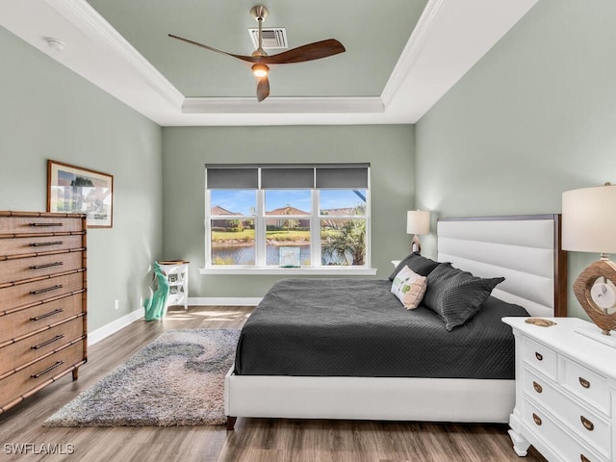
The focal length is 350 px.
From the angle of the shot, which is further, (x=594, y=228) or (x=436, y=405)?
(x=436, y=405)

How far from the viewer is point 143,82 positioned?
3611mm

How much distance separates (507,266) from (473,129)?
1365 mm

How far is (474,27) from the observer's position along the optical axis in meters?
2.57

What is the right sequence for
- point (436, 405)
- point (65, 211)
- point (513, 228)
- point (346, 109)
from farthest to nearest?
point (346, 109) → point (65, 211) → point (513, 228) → point (436, 405)

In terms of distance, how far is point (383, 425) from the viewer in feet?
7.10

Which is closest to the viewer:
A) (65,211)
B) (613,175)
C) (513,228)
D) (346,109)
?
(613,175)

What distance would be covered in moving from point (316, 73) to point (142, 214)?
113 inches

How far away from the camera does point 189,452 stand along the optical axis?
6.31ft

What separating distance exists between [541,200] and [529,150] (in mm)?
376

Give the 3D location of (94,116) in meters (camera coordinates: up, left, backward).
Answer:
(1.19, 2.22, -3.65)

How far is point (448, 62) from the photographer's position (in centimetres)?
311

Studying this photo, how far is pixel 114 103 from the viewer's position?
157 inches

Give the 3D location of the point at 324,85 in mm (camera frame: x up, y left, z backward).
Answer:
(1668, -193, -4008)

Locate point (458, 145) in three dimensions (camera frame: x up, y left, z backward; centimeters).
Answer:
(86, -152, -353)

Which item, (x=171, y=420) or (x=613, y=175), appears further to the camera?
(x=171, y=420)

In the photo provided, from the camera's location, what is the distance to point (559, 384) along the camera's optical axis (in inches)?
62.1

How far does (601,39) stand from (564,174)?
0.70m

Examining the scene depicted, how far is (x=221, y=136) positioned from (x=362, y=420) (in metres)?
4.22

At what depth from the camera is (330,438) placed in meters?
2.05

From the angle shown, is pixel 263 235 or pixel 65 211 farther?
pixel 263 235

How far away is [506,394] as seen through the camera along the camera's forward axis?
201 cm

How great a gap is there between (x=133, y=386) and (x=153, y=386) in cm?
15
